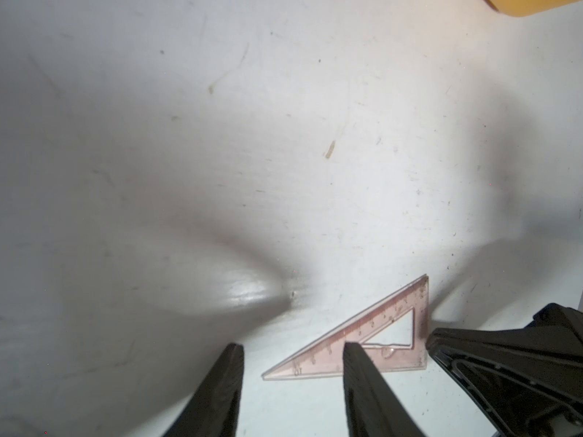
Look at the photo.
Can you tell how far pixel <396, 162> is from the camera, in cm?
I'd say 12.3 cm.
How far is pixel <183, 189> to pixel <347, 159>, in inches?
About 2.6 in apart.
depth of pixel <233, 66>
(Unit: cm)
Looks like 7.8 cm.
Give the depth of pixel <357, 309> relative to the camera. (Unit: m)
About 0.131 m from the camera.
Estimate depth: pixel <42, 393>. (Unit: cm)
That's 7.1 cm.
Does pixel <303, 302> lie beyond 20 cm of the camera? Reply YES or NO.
NO
